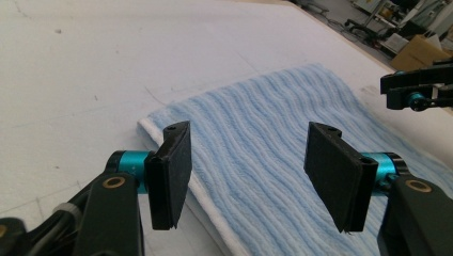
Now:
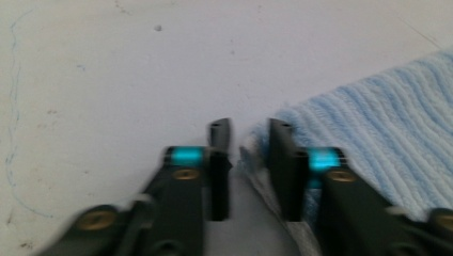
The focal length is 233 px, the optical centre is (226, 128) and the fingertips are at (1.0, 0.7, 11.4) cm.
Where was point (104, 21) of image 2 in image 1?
[5, 19]
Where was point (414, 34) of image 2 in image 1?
[241, 60]
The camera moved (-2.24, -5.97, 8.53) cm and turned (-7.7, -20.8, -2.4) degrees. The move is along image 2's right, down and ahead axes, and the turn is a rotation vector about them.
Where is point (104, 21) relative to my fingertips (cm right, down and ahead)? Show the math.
Match in image 1: (5, 19)
Lens distortion: small
With the camera's turn undone = (5, 19) rotated by (7.7, 20.8, 2.4) degrees = (124, 2)
Disparity in x = 124 - 104 = 20 px
Pixels from centre = 124 - 226 = -102 px
Depth = (focal length · move right - pixels from centre · move ahead) / disparity = (233 · (-2.24) - (-102) · 8.53) / 20 = (-521.92 - (-870.06)) / 20 = 348.14 / 20 = 17.4 cm
Right of the camera ≈ -9.3 cm
Down from the camera ≈ -8.0 cm
Offset = (right, down, depth) - fingertips = (-9.3, -8.0, 17.4) - (1.0, 0.7, 11.4) = (-10.3, -8.7, 6.0) cm
Between the fingers? no
